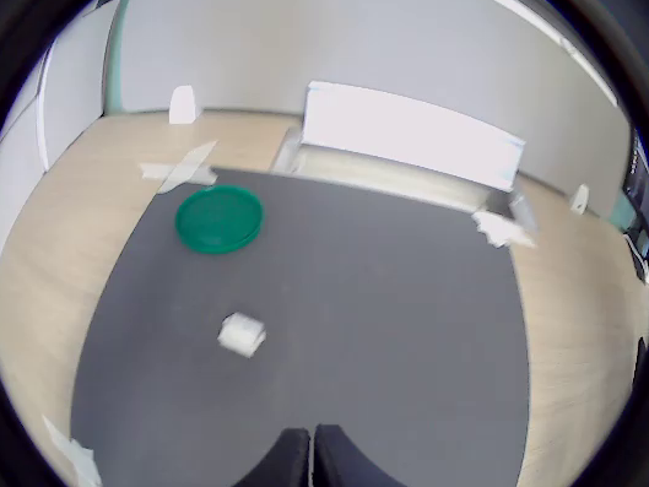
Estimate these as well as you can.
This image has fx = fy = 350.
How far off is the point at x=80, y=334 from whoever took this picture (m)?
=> 0.210 m
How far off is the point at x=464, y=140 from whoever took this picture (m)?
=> 0.408 m
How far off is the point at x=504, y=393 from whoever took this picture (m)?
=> 0.219 m
